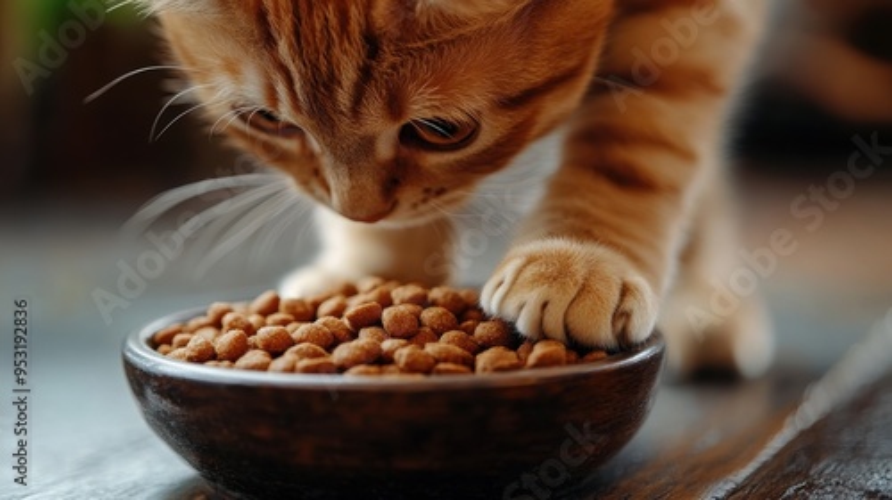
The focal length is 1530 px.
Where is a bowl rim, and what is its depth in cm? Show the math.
Location: (341, 383)
Endpoints: (127, 361), (662, 361)
Size in the image = 662 - 127 = 535 px
Actual size: about 11.5 cm
Distance = focal length * actual size / size in the image = 1530 * 11.5 / 535 = 32.9 cm
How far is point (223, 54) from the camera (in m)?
0.380
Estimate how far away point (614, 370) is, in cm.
32.6
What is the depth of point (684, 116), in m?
0.424
